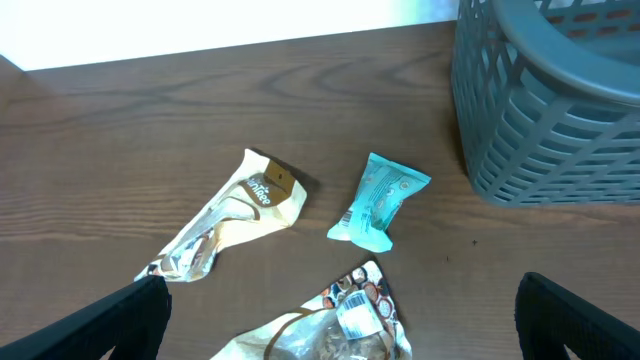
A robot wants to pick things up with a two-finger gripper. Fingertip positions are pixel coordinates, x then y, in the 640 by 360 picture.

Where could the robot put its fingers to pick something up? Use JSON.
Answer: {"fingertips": [[349, 191], [397, 218]]}

